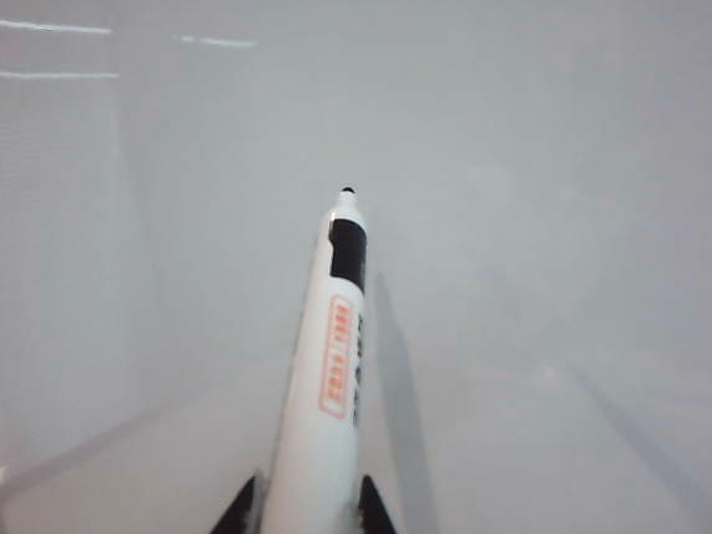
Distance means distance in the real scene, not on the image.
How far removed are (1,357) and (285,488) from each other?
468 millimetres

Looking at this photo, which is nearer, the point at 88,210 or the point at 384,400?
the point at 384,400

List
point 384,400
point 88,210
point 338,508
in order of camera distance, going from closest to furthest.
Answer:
point 338,508 → point 384,400 → point 88,210

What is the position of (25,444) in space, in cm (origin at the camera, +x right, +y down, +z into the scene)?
(-28.3, 15.2, 48.8)

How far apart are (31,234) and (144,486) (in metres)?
0.194

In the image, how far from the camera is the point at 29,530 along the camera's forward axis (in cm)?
52.8

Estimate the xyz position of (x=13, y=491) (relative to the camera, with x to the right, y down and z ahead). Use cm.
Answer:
(-31.6, 20.7, 52.5)

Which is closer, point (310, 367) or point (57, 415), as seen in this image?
point (310, 367)

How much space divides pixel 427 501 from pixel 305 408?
173mm

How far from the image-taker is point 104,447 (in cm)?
42.0

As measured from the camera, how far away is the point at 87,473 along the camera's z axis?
445mm

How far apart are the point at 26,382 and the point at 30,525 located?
163 millimetres

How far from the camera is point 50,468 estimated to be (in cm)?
47.7

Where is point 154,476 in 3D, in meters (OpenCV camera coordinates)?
(-0.138, 0.144, 0.390)

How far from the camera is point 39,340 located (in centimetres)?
43.4

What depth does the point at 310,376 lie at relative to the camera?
113 millimetres

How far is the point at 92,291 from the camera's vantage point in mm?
378

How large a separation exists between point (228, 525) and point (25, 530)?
57.2 centimetres

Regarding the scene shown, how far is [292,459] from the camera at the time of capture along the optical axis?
0.330 ft

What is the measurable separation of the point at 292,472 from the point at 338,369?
2.4 cm

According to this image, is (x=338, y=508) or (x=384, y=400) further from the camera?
(x=384, y=400)

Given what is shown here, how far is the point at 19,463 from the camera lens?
0.503 m

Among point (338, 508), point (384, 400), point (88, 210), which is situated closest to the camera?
point (338, 508)
